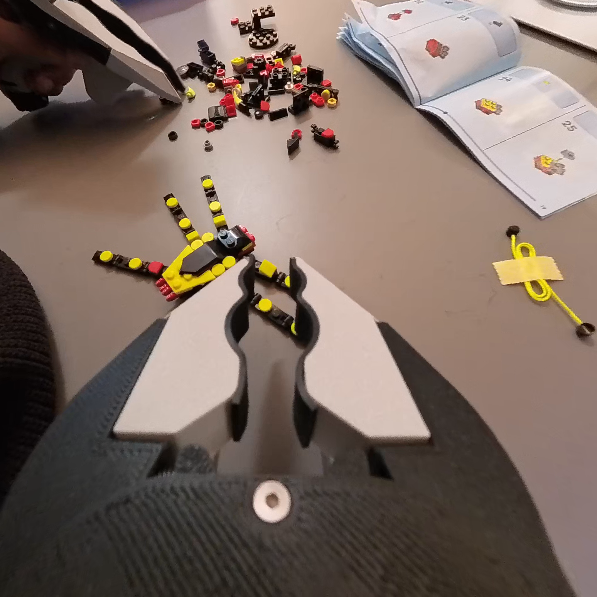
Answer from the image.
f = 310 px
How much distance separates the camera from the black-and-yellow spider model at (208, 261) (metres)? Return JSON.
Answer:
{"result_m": 0.180}
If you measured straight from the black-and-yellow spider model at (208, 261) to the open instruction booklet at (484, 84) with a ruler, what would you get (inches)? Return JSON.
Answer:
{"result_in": 10.7}
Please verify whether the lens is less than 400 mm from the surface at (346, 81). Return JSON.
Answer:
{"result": true}
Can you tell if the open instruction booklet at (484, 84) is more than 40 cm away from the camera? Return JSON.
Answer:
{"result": false}
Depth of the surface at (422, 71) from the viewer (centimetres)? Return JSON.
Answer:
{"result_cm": 26.1}
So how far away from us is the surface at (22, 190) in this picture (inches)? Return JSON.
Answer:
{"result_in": 9.3}
